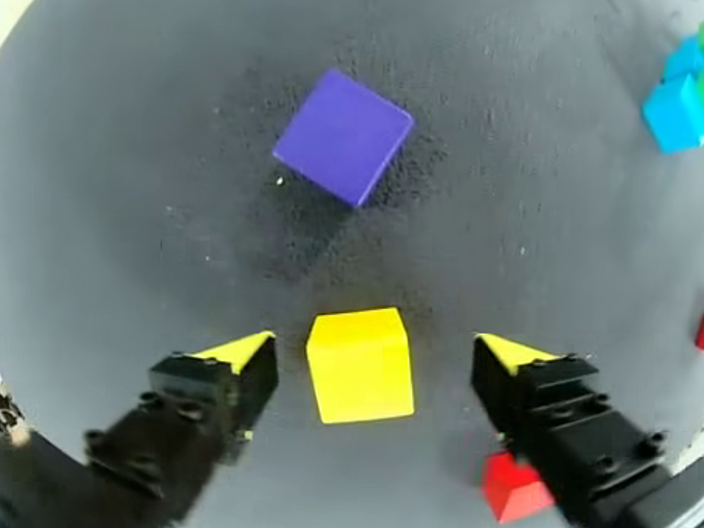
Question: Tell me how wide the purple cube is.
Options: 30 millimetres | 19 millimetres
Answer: 30 millimetres

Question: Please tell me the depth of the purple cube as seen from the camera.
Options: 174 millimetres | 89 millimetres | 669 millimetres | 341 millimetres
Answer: 89 millimetres

